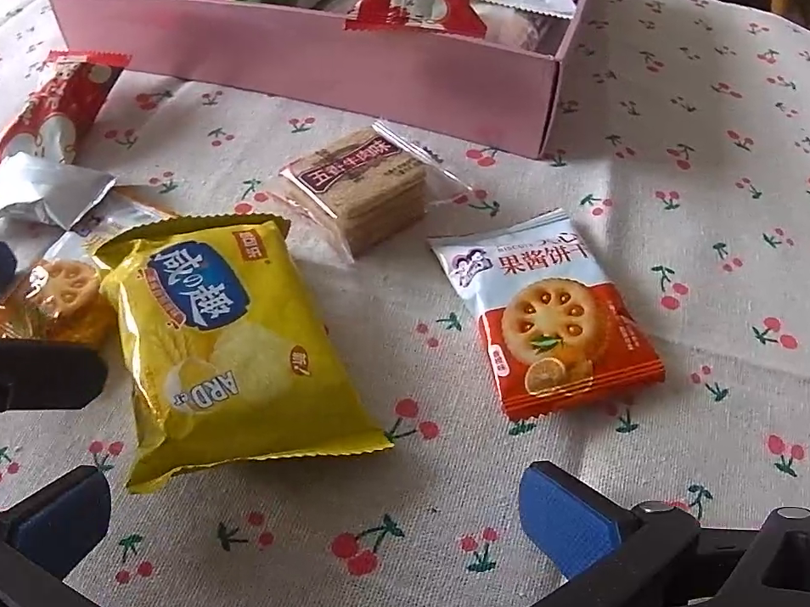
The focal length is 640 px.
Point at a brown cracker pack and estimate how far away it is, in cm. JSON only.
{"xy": [358, 190], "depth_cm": 19.5}
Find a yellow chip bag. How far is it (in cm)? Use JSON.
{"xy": [222, 334], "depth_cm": 15.9}
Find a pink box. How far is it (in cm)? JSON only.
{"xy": [315, 50], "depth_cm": 23.8}
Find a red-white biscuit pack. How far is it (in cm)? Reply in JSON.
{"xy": [556, 321], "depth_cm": 16.8}
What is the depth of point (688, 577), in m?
0.075
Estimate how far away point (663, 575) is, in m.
0.070
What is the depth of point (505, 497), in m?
0.150
